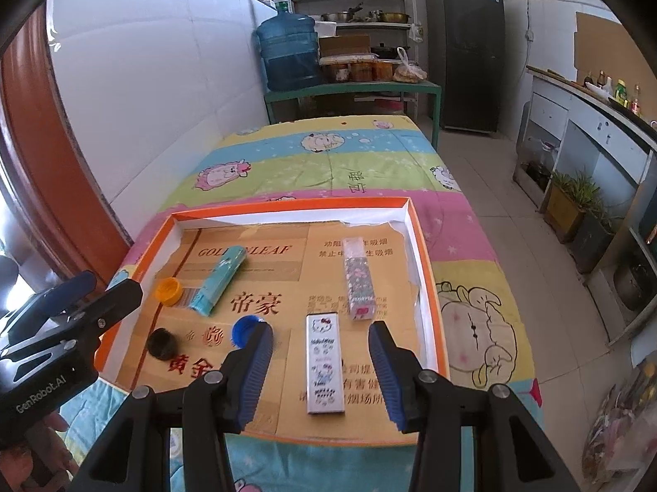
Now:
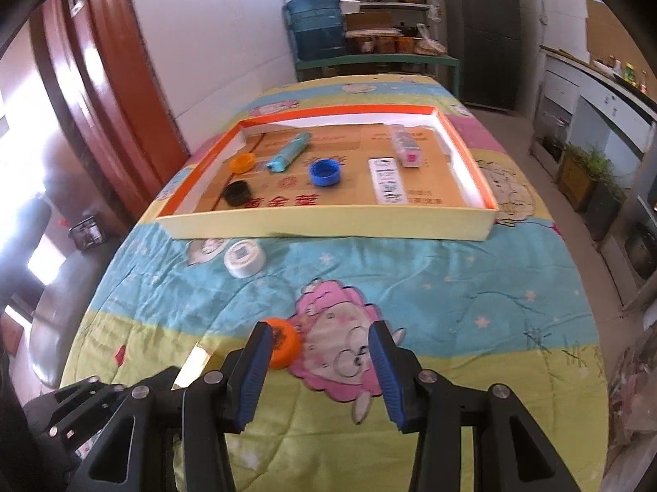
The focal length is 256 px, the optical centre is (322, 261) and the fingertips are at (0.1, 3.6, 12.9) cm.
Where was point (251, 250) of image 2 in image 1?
[177, 441]
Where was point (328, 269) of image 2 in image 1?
[252, 472]
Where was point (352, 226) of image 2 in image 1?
[275, 431]
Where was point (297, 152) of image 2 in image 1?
[227, 282]
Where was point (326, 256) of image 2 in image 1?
[249, 459]
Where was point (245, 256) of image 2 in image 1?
[174, 447]
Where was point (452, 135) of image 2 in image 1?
[423, 254]
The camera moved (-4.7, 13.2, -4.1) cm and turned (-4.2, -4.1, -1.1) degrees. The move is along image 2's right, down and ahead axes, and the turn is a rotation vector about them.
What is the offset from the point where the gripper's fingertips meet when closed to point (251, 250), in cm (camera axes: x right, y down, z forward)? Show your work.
Match in image 1: (177, 441)
Lens distortion: too large to triangulate
Depth ~ 19.1 cm
Right of the camera ~ -5.5 cm
Down from the camera ~ -0.9 cm
Offset = (right, down, depth) - fingertips = (-5.5, -0.9, 19.1) - (0.1, 3.6, 12.9) = (-5.6, -4.5, 6.2) cm
Between the fingers? no
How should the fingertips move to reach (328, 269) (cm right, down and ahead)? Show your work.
Match in image 1: (252, 472)
Lens distortion: too large to triangulate
Depth ~ 18.3 cm
Right of the camera = (x - centre x) * depth / focal length = (328 - 322) * 18.3 / 256 = 0.4 cm
Down from the camera = (y - centre y) * depth / focal length = (269 - 261) * 18.3 / 256 = 0.6 cm
Offset = (right, down, depth) - fingertips = (0.4, 0.6, 18.3) - (0.1, 3.6, 12.9) = (0.3, -3.0, 5.4) cm
Between the fingers? no
